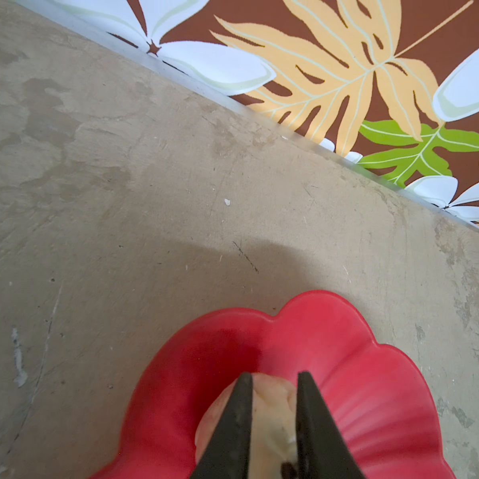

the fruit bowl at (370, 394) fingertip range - 0.142 metres.
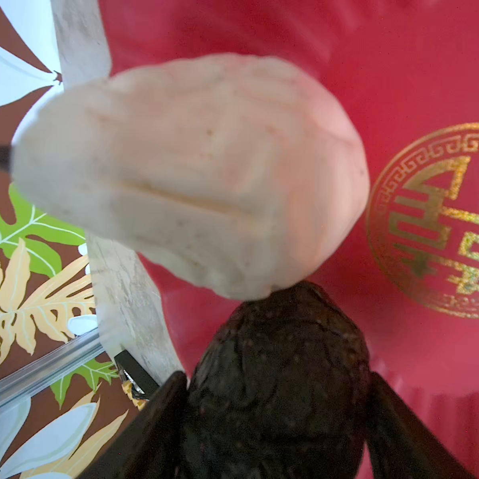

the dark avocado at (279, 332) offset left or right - Right 0.002 metres.
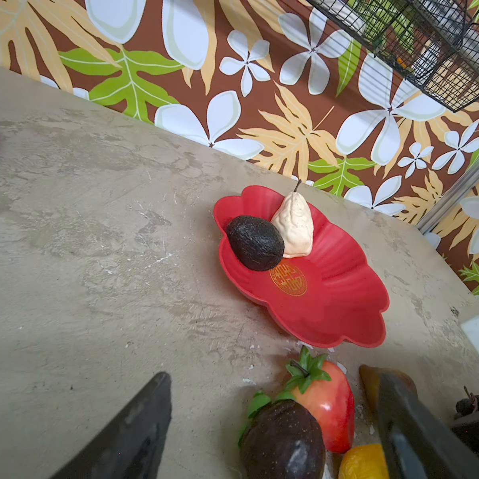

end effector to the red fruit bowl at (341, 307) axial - 0.232 metres.
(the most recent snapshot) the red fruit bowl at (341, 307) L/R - Right.
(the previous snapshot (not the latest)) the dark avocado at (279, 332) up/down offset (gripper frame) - Up 0.029 metres.
